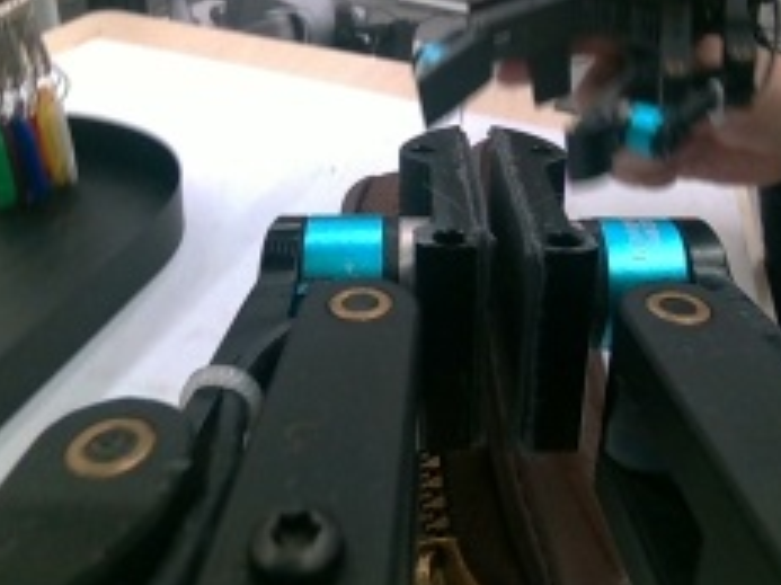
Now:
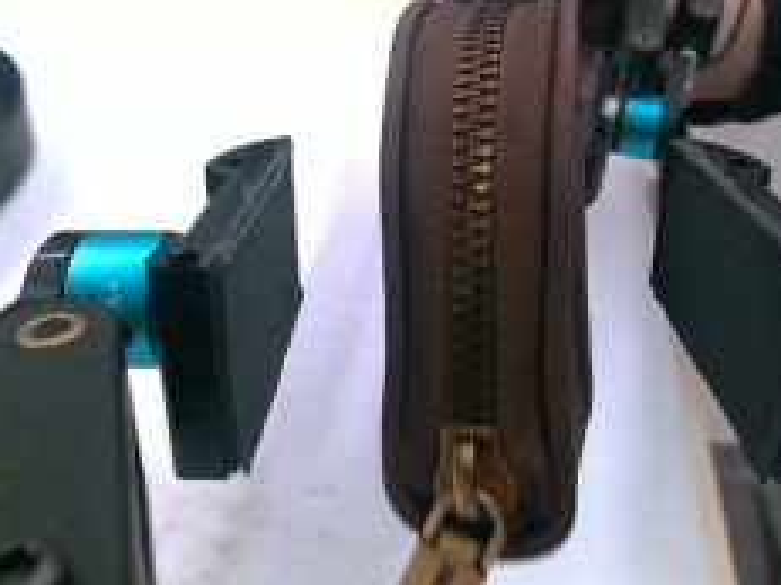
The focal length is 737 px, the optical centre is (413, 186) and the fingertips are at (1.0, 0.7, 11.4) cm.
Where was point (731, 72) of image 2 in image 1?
out of view
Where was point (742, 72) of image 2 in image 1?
out of view
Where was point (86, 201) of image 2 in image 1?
[225, 272]
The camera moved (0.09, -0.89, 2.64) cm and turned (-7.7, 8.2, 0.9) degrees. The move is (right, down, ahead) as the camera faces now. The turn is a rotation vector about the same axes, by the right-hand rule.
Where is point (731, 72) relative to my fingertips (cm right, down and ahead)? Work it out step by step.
Same point in image 1: out of view, so can't triangulate
Estimated depth ~ 32.1 cm
Right of the camera ~ 14.0 cm
Down from the camera ~ -5.0 cm
Offset = (right, down, depth) - fingertips = (14.0, -5.0, 32.1) - (1.0, 0.7, 11.4) = (13.0, -5.7, 20.7) cm
Would the fingertips close on that exact spot? no
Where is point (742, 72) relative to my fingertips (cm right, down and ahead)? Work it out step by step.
Same point in image 1: out of view, so can't triangulate
Estimated depth ~ 32.3 cm
Right of the camera = (x - centre x) * depth / focal length = (742 - 413) * 32.3 / 737 = 14.4 cm
Down from the camera = (y - centre y) * depth / focal length = (72 - 186) * 32.3 / 737 = -5.0 cm
Offset = (right, down, depth) - fingertips = (14.4, -5.0, 32.3) - (1.0, 0.7, 11.4) = (13.4, -5.7, 20.9) cm
Would the fingertips close on that exact spot? no
